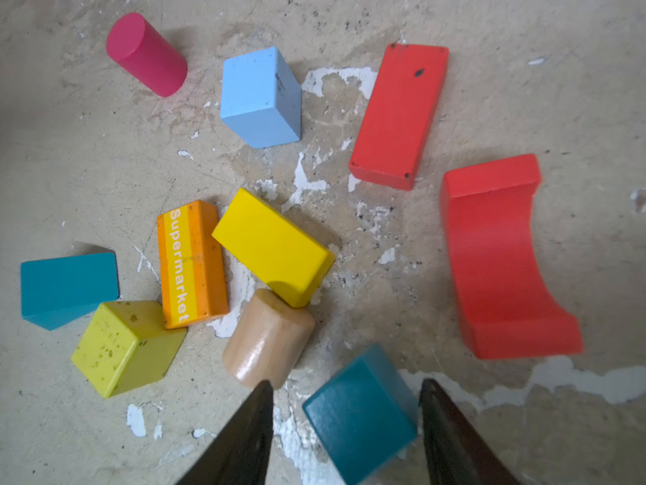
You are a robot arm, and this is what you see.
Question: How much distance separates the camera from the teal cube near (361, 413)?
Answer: Estimated at 8.8 centimetres.

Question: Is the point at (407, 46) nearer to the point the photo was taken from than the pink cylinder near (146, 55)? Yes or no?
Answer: Yes.

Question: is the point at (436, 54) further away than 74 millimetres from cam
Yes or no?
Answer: Yes.

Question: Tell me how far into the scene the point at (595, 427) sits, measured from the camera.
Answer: About 9.0 centimetres from the camera.

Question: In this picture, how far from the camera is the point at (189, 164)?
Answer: 17.7 centimetres, roughly.

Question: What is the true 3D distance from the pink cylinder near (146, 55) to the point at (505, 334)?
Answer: Around 22.2 centimetres, point to point.

